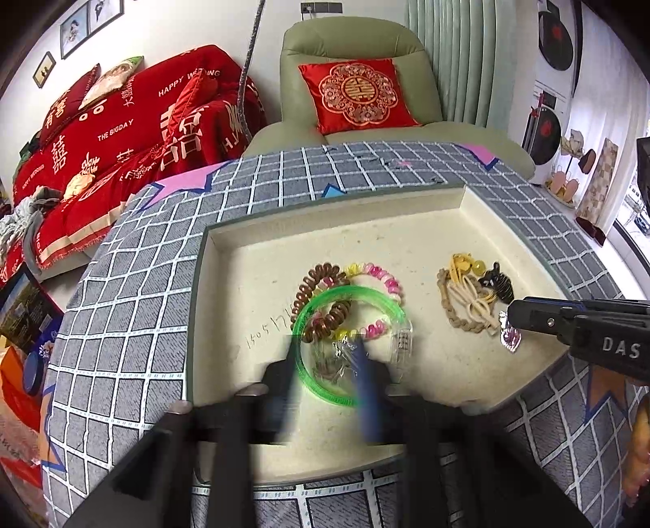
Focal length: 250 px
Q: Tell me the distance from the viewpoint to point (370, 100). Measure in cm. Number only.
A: 77.2
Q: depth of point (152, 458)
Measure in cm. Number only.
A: 4.2
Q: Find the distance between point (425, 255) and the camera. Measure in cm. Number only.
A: 21.5
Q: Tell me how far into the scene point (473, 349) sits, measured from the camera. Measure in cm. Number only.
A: 15.2
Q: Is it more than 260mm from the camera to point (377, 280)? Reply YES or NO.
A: NO.
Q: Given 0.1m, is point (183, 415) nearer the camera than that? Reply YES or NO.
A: YES.
